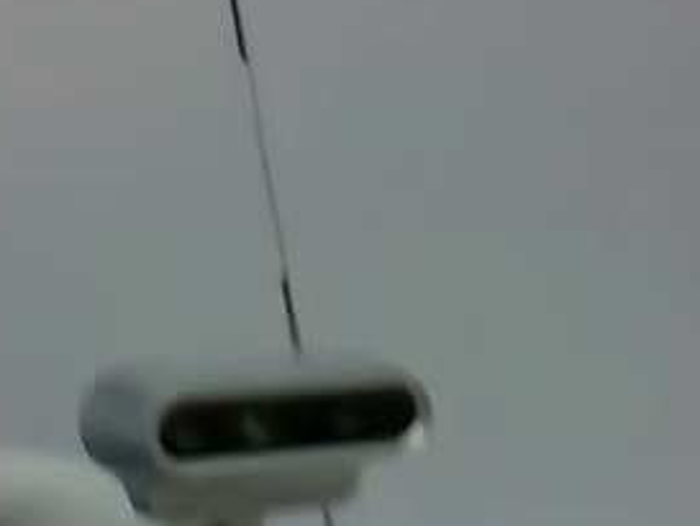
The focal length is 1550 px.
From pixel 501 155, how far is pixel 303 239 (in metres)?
0.119

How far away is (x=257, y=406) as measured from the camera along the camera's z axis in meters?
0.421

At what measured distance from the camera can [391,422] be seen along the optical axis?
0.431 metres

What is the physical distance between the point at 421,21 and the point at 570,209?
0.433ft

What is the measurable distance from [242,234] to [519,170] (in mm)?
158

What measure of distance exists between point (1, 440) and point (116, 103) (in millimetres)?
192

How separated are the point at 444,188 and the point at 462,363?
0.321 ft

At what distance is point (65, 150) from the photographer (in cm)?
84.0

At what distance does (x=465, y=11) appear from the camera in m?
0.859

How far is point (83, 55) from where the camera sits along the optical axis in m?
0.840

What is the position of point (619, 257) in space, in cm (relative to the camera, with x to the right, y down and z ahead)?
(15.1, -0.3, 87.2)

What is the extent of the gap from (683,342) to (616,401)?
0.050m

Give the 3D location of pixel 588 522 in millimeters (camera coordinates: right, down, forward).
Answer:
(136, 148, 876)

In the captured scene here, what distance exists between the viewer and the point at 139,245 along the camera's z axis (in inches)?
33.29

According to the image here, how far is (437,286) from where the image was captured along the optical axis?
0.863 m

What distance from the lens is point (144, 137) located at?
844 mm

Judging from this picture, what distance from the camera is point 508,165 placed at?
86.4 cm

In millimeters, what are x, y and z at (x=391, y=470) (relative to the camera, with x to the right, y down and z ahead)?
(23, 117, 865)
